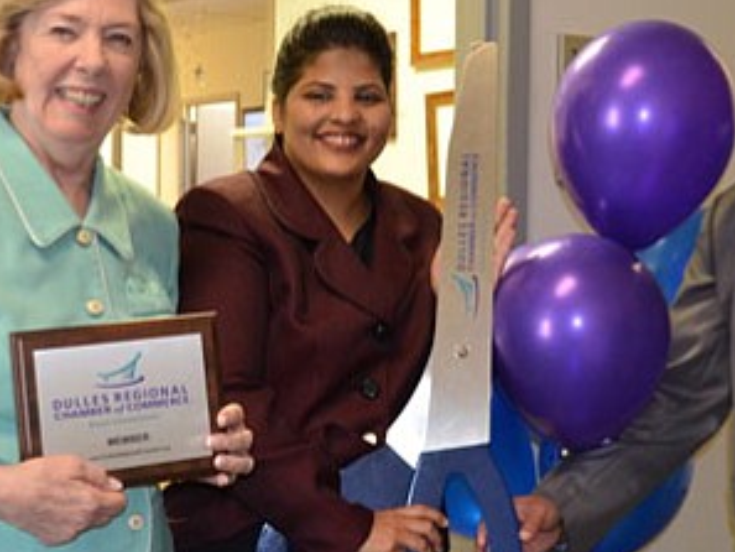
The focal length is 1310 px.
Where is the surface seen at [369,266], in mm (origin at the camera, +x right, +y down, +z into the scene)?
(3, -14, 1822)

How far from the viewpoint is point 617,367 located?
5.40ft

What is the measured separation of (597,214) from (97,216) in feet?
2.20

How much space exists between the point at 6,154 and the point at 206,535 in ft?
2.00

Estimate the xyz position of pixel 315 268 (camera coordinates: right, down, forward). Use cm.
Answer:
(-7, -1, 176)

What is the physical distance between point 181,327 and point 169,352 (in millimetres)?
30

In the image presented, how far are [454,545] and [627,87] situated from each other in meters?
1.12

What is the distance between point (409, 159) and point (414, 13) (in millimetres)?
451

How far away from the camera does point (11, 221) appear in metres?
1.41

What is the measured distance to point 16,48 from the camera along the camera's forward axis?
1.49 meters

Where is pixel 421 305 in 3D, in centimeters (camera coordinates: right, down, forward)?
(8, 4, 183)

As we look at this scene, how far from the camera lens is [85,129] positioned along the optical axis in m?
1.46

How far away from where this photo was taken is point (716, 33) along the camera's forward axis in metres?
2.86

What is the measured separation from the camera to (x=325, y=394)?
173cm

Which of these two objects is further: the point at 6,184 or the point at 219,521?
the point at 219,521

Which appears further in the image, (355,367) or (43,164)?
(355,367)

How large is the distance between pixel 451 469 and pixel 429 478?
29mm

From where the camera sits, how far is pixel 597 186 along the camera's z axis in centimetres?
172

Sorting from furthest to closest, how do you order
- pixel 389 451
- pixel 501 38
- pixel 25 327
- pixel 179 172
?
1. pixel 179 172
2. pixel 501 38
3. pixel 389 451
4. pixel 25 327

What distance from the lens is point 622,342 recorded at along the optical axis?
1.64m

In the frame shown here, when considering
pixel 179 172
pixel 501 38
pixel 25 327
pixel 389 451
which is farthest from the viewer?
pixel 179 172

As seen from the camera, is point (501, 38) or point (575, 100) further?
point (501, 38)

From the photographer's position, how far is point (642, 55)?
168cm
